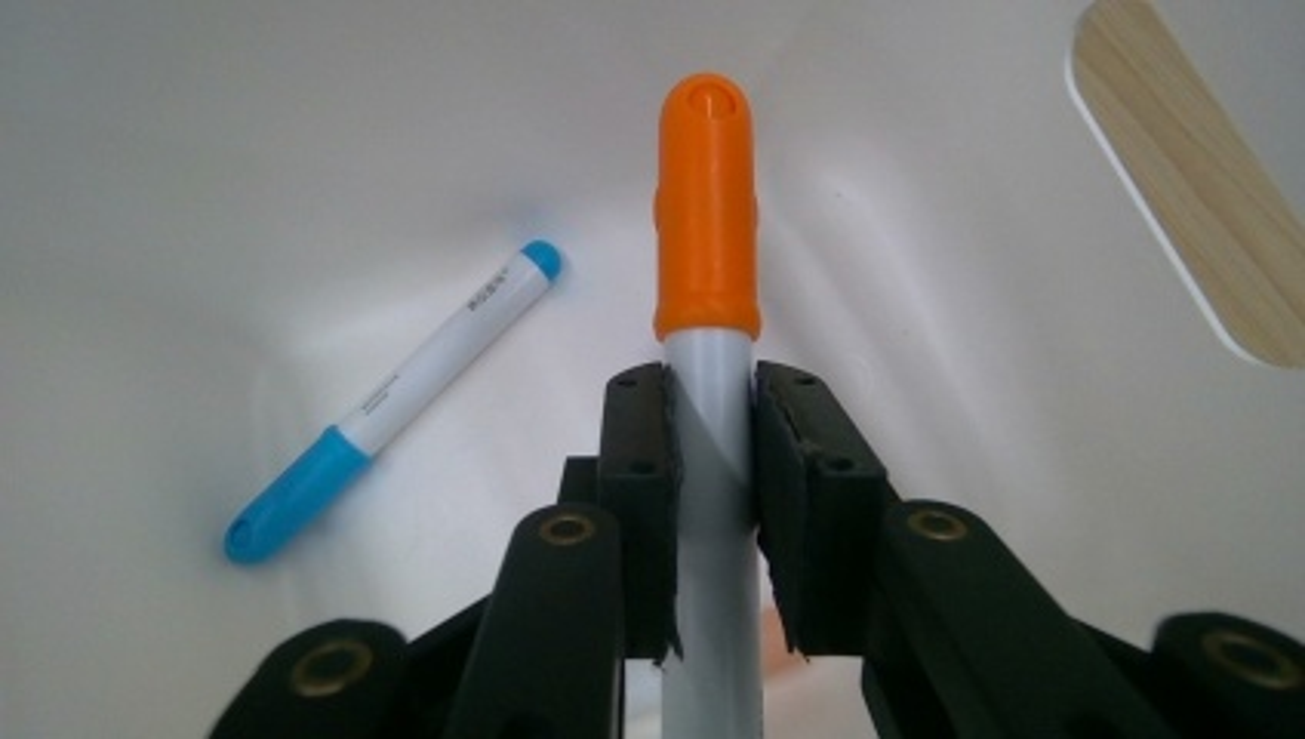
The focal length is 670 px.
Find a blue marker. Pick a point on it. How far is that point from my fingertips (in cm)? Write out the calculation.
Where the fingertips would meet: pixel (703, 421), depth ~ 11.2 cm
Blue marker: pixel (392, 398), depth ~ 20.9 cm
Forward = object depth - fingertip depth = 20.9 - 11.2 = 9.7 cm
Right of the fingertips ~ -8.9 cm
Down from the fingertips ~ 0.0 cm
Straight-line distance = sqrt(forward**2 + right**2 + down**2) = sqrt(9.7**2 + (-8.9)**2 + 0.0**2) = 13.2 cm
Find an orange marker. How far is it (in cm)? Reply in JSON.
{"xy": [709, 217], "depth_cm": 10.7}
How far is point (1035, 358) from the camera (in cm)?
18.9
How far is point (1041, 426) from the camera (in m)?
0.19
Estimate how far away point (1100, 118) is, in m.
0.15
